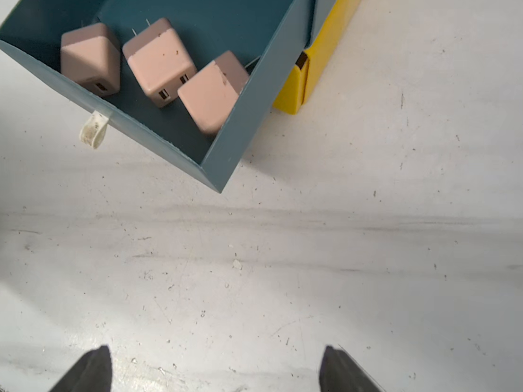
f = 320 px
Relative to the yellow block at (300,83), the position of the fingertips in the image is lower.
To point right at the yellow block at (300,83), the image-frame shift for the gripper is up.
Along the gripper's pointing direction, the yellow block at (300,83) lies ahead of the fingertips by 20 cm.
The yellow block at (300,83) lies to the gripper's right.
